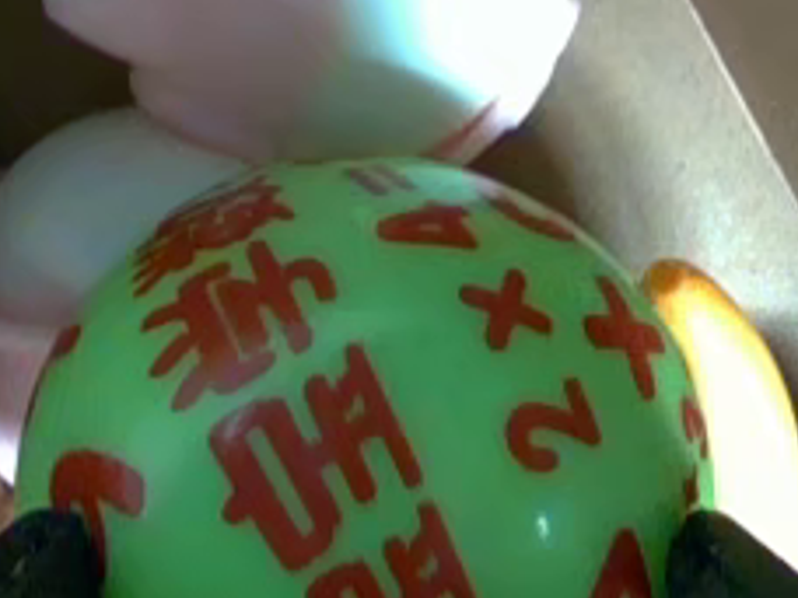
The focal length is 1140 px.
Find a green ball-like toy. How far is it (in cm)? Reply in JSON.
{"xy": [362, 435], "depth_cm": 8.1}
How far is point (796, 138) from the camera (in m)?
0.145
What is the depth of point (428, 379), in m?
0.082
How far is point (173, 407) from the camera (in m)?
0.084
